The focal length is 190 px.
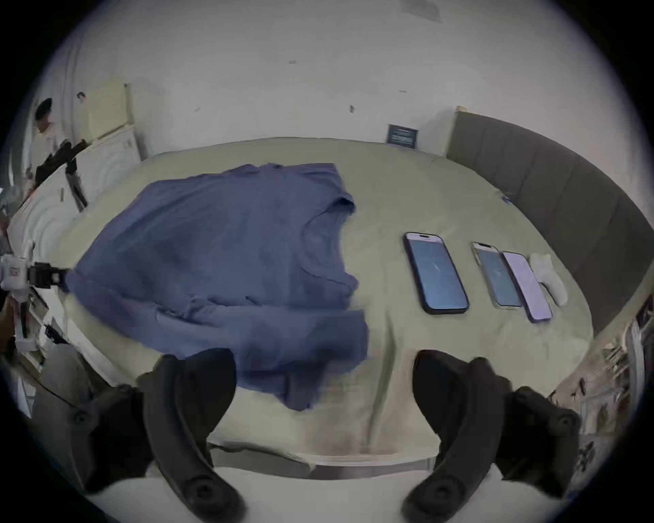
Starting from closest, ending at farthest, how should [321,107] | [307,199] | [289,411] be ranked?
[289,411] → [307,199] → [321,107]

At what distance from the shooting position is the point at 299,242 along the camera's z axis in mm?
268

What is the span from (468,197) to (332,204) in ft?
1.30

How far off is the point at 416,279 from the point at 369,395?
0.515ft

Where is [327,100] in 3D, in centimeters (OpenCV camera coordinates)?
(0.0, -87.2, 81.2)

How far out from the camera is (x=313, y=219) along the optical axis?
0.31 meters

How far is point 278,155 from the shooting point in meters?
0.58

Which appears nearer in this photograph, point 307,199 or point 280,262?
point 280,262

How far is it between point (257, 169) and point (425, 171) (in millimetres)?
523

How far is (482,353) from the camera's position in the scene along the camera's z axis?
16.6cm

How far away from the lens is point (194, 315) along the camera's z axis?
0.664 ft

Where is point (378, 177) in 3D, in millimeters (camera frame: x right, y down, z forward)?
(133, -216, 458)

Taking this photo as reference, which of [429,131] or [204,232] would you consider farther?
[429,131]

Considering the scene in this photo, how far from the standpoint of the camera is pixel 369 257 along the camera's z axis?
0.862 feet

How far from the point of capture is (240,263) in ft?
0.79

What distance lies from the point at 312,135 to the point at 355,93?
0.35 m

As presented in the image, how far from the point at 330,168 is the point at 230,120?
0.96 meters

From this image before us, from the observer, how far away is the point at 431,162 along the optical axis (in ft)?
2.13

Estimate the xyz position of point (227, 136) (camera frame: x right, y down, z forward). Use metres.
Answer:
(-0.624, -0.783, 0.943)

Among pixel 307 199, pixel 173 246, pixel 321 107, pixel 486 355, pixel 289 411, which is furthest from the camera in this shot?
pixel 321 107

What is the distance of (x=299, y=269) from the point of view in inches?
9.29

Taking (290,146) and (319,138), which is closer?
(290,146)

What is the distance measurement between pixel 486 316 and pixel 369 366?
184mm
